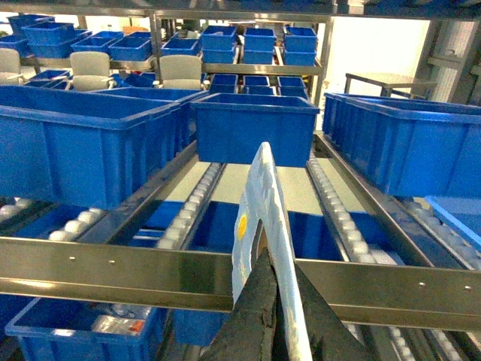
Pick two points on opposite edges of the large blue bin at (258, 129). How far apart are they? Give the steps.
True span ≈ 31.3 cm
Edge pixels: (198, 126), (312, 133)
Span in the image = √((312 − 198)² + (133 − 126)²) = 114 px
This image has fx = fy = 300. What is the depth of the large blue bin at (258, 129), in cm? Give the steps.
Depth = focal length × true span ÷ span in the image = 300 × 31.3 ÷ 114 = 82.4 cm
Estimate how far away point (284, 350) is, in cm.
7.8
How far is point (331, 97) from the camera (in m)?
1.052
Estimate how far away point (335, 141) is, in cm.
103.5
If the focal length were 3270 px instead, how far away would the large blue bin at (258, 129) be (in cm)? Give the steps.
Depth = focal length × true span ÷ span in the image = 3270 × 31.3 ÷ 114 = 897.8 cm
